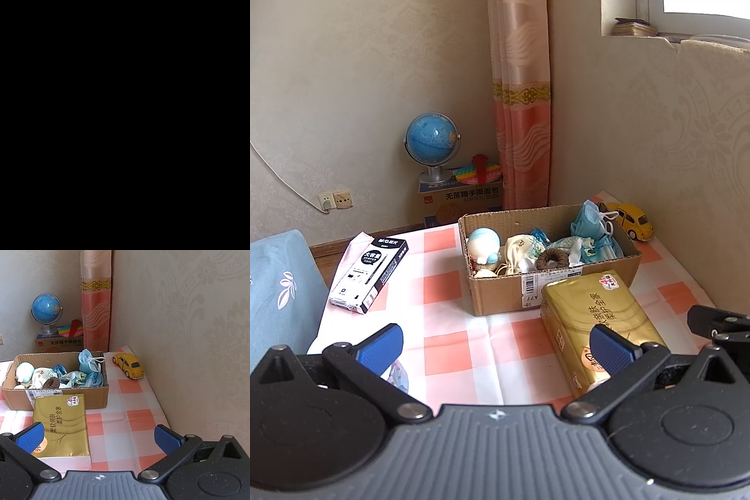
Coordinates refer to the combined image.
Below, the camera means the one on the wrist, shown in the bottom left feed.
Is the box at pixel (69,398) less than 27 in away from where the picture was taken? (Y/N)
Y

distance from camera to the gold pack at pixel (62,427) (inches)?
10

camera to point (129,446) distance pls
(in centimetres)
30

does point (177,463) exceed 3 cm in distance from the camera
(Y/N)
Y

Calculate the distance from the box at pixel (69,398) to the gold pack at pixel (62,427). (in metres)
0.06

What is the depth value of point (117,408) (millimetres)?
375

